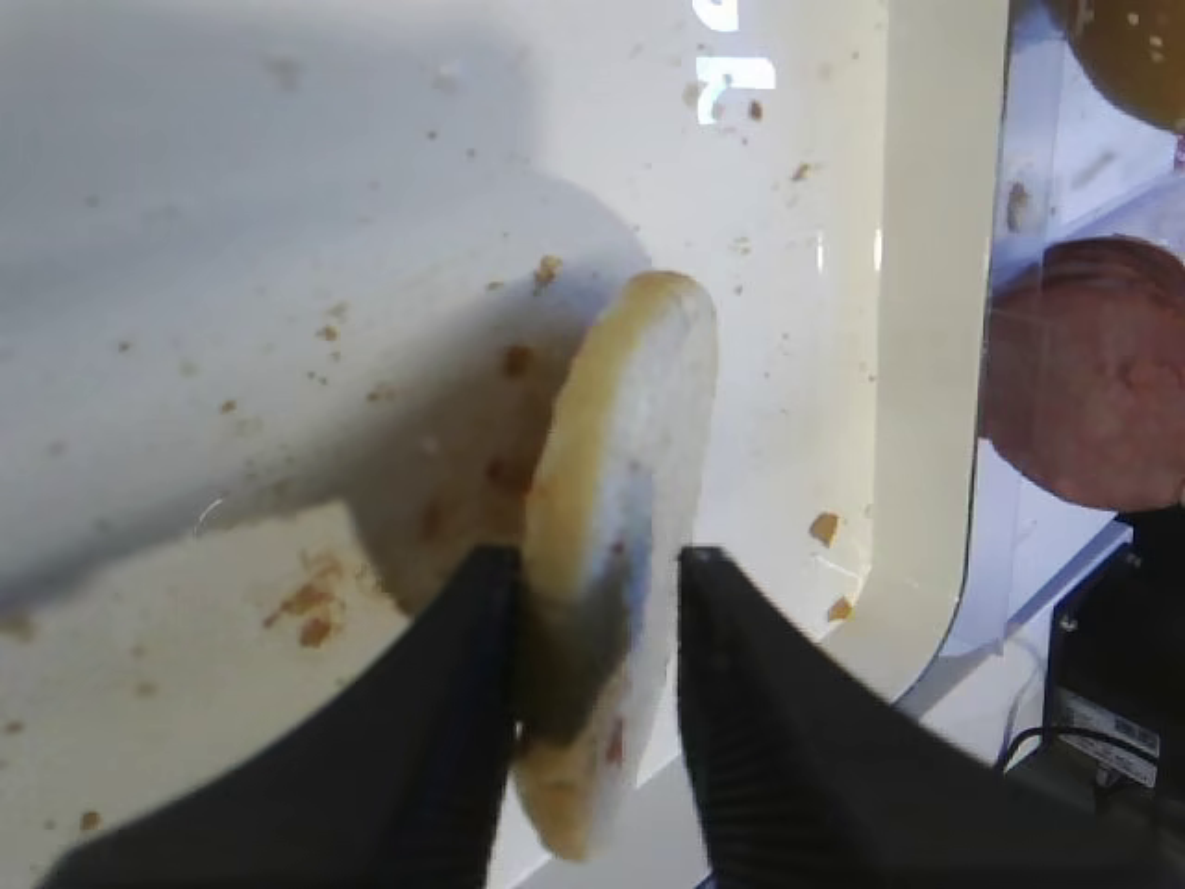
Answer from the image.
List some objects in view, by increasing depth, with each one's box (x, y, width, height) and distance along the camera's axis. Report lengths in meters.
1. white tray: [0, 0, 1007, 885]; 0.128 m
2. brown round object: [981, 237, 204, 274]; 0.235 m
3. white tray: [944, 4, 235, 652]; 0.291 m

